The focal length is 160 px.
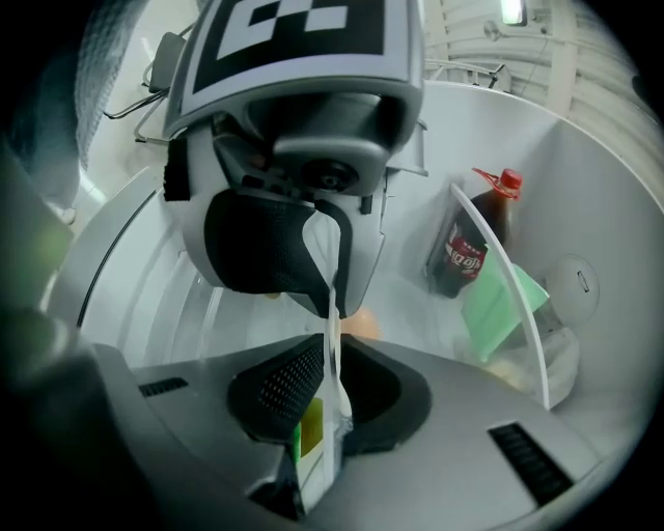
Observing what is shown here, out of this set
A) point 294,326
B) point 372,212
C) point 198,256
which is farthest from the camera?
point 294,326

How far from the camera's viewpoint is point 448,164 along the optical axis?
0.572ft

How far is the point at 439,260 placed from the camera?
12.37 inches

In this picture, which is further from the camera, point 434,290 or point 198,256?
point 434,290

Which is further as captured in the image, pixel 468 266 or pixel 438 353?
pixel 438 353

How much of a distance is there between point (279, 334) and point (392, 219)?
406 mm

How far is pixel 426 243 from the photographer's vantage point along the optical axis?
31.9 centimetres

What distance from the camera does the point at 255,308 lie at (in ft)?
1.517

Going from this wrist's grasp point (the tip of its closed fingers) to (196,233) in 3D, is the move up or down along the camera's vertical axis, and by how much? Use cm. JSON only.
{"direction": "up", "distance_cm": 6.5}

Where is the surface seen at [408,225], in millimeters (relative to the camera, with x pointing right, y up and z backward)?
(145, 71, -282)

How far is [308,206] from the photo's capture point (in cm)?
12.5

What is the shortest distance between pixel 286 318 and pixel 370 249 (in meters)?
0.397

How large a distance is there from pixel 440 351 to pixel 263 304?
509 mm

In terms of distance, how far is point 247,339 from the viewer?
0.405 m

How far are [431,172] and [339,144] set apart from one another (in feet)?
0.738

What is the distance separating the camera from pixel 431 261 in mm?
364

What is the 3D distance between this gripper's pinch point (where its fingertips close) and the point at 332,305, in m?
0.025

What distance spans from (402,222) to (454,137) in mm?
164

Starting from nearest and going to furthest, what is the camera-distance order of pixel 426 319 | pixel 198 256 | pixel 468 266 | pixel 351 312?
pixel 198 256
pixel 351 312
pixel 468 266
pixel 426 319

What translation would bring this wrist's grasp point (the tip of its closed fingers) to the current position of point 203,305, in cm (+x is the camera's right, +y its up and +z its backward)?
(-17.2, -0.7, -7.2)

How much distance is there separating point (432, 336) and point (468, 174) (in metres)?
0.352

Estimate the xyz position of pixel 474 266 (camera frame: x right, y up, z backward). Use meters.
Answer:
(0.236, -0.006, -0.210)

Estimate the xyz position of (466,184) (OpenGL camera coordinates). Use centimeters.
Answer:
(21.6, 12.7, -19.4)

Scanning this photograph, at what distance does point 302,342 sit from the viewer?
0.074m

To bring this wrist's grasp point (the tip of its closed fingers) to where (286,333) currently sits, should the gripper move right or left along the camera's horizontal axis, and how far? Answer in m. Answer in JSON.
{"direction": "left", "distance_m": 0.121}

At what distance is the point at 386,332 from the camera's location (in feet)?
1.197

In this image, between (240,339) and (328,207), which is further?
(240,339)
